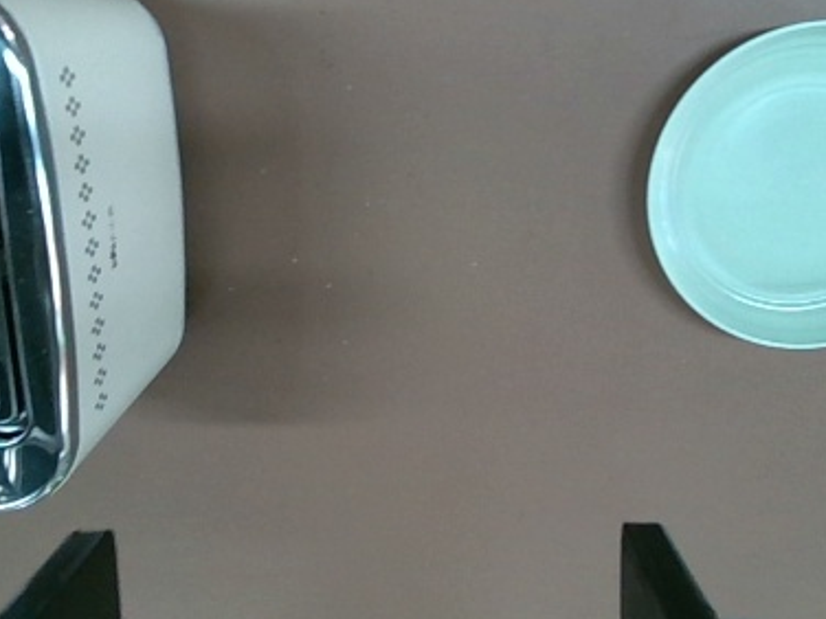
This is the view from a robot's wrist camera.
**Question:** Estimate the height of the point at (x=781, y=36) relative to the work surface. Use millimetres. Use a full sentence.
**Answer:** Measured up from the work surface, the point at (x=781, y=36) is at 18 mm.

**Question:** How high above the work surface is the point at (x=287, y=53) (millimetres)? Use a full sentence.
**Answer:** Relative to the work surface, the height of the point at (x=287, y=53) is 0 mm.

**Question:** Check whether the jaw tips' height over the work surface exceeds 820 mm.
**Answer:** No.

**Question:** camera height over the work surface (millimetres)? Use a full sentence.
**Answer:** The camera is 523 mm above the work surface.

